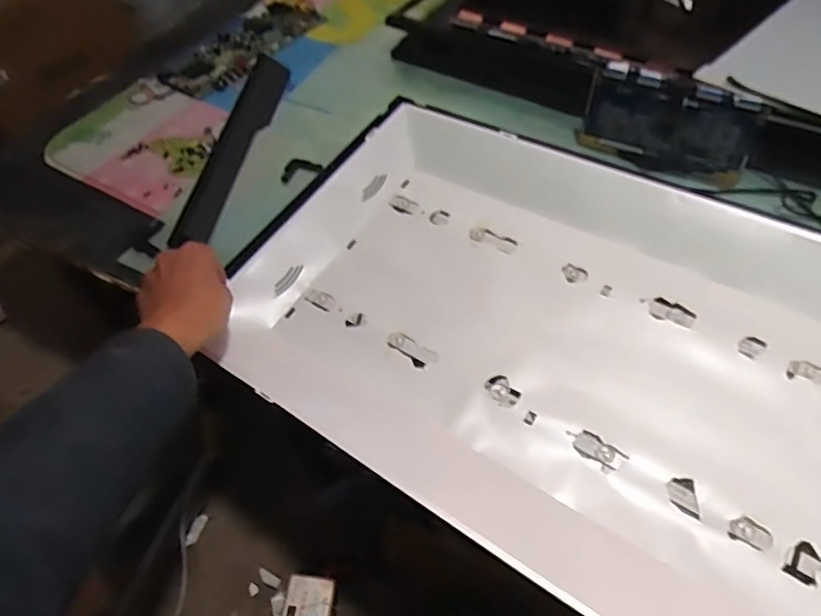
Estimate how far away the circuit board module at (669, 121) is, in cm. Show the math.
Edges: (588, 98), (750, 151)
Real span ≈ 20.6 cm
Span in pixels = sqrt((750 - 588)^2 + (151 - 98)^2) = 170 px
Focal length ≈ 580 px
Distance from the camera = focal length * real span / span in pixels = 580 * 20.6 / 170 = 70.3 cm
